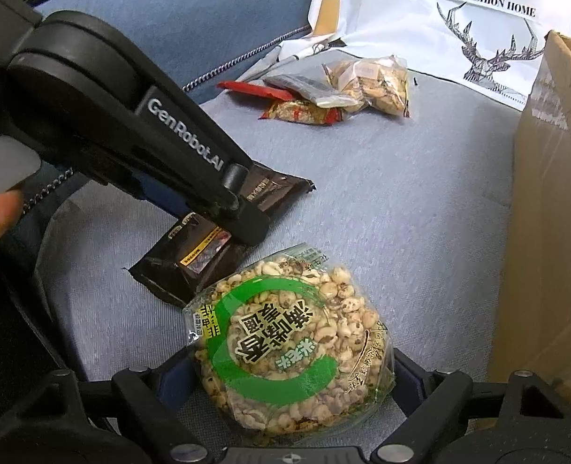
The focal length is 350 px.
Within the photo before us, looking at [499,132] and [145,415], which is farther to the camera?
[499,132]

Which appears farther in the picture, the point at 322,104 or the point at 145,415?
the point at 322,104

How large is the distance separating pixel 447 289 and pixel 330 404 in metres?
0.124

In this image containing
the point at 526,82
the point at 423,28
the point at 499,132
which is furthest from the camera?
the point at 423,28

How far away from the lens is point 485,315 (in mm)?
175

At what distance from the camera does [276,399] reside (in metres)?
0.097

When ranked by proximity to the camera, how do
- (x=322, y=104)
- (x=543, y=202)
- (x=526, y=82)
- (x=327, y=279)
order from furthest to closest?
(x=526, y=82) > (x=322, y=104) > (x=543, y=202) > (x=327, y=279)

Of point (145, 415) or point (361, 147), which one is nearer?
point (145, 415)

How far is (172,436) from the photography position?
2.30 inches

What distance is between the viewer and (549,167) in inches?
6.18

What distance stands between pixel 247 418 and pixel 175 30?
300 millimetres

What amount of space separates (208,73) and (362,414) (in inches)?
13.06

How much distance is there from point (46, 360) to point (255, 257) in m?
0.140

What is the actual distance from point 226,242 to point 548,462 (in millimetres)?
162

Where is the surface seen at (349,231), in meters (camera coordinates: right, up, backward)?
(0.040, 0.001, -0.218)

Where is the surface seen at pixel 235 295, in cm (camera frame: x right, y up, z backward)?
(-1.6, -2.1, -11.4)

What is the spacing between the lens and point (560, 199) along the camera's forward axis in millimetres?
127

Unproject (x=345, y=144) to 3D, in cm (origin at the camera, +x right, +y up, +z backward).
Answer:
(5.0, 7.4, -28.5)

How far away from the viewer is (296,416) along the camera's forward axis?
9.4 centimetres

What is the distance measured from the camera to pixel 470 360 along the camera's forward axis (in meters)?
0.157

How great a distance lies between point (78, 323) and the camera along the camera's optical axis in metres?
0.171

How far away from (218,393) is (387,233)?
0.502ft

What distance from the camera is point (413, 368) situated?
10.4 centimetres
